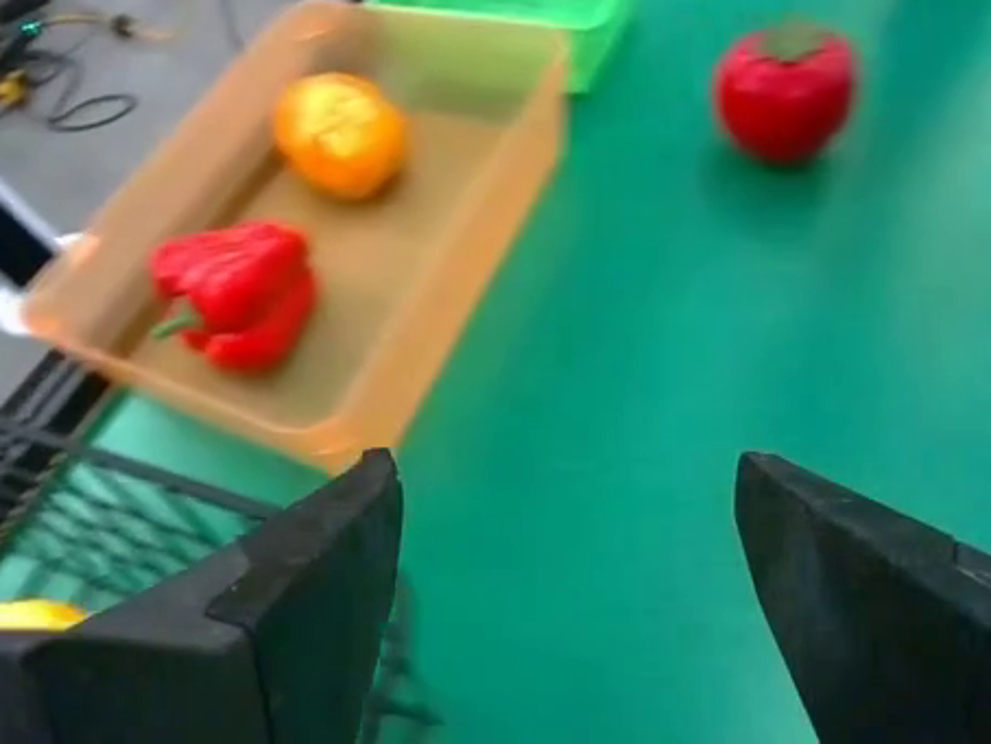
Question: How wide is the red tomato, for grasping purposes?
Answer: My estimate is 2.6 in.

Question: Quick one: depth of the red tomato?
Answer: I'd say 13.2 in.

